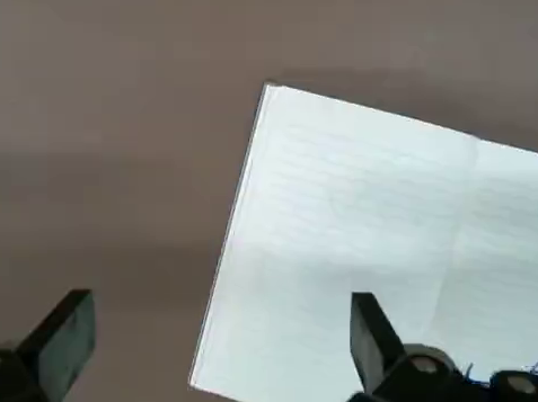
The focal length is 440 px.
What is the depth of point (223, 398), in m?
0.30
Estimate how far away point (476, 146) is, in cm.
27.1
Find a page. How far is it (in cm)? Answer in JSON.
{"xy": [352, 197], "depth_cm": 27.8}
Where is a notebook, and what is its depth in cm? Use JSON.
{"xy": [475, 237], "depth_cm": 27.8}
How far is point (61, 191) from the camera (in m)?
0.29
